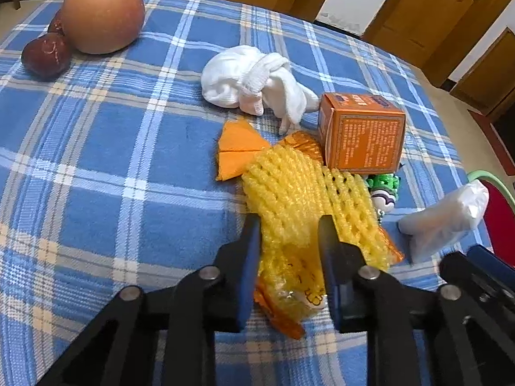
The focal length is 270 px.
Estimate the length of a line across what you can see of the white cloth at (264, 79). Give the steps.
Physical size ≈ 4.7 cm
Opposite edges: (249, 113), (276, 53)
Size in the image = sqrt((276 - 249)^2 + (113 - 53)^2) = 66 px
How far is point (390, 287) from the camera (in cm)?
7.0
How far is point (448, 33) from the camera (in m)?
1.869
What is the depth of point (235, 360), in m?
0.100
